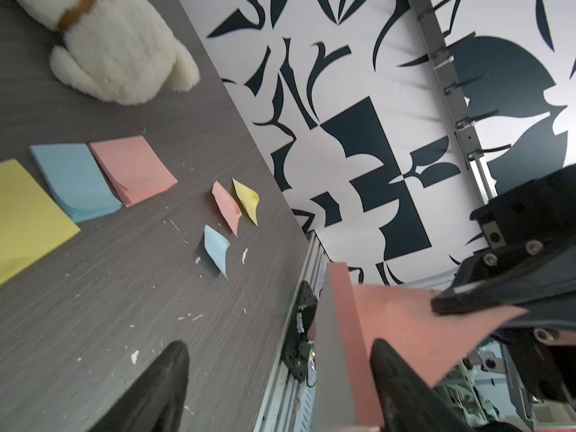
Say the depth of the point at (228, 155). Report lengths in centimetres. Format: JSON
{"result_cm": 54}
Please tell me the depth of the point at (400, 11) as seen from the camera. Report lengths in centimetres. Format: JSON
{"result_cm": 57}
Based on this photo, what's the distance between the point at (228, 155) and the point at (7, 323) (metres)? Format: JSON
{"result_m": 0.41}
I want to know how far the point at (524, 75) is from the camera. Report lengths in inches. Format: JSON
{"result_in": 22}
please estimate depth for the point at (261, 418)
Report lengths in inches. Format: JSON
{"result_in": 15}
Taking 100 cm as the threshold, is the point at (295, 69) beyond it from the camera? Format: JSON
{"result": false}
